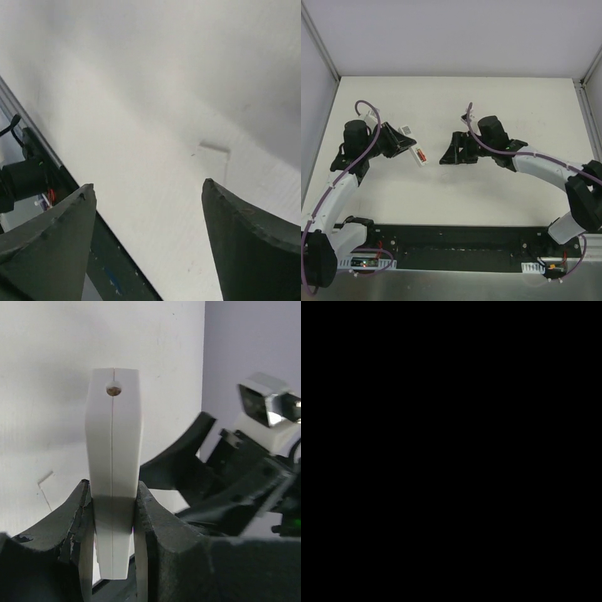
**Can you tell how far the spot at pixel column 78, row 543 is from the camera?**
3.0in

**the remote control at column 113, row 439 or the spot at pixel column 244, row 397 nearer to camera**
the remote control at column 113, row 439

**Is it the spot at pixel column 94, row 312 or the spot at pixel column 271, row 325 that's farther from the camera?**
the spot at pixel column 271, row 325

**Depth to the spot at pixel column 113, row 572, please.**
5.9in

**checking depth order, the spot at pixel column 40, row 536 or the spot at pixel column 298, row 390 nearer the camera?**
the spot at pixel column 40, row 536

